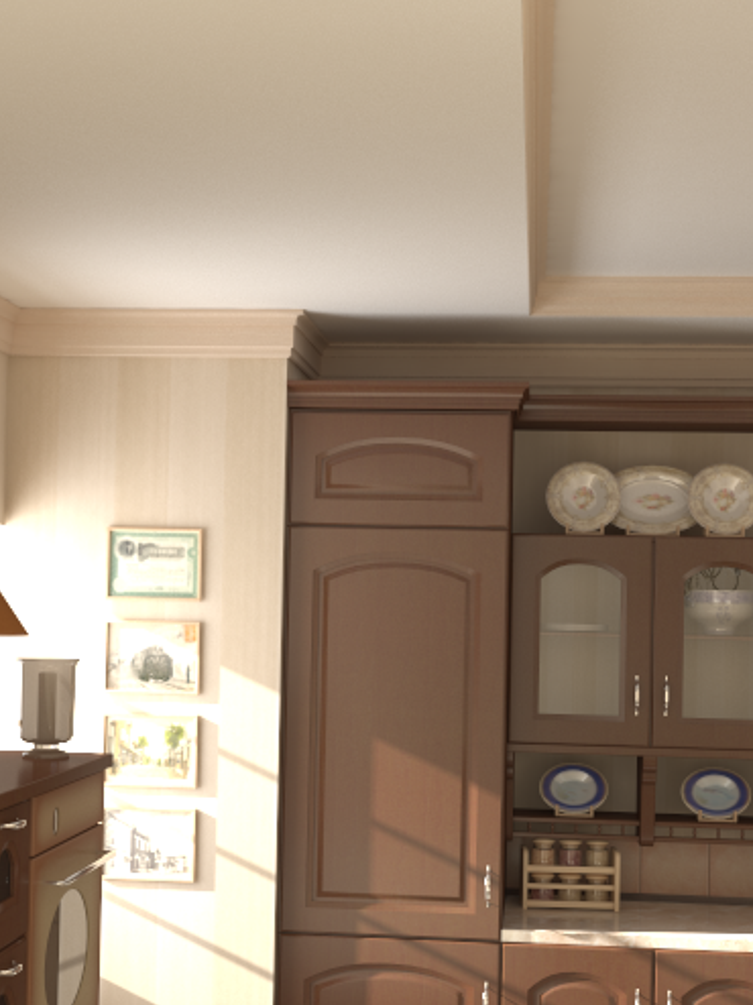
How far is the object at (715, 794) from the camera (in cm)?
525.6
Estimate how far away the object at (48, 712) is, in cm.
406.9
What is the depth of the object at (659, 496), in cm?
530.2
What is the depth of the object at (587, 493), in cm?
527.0
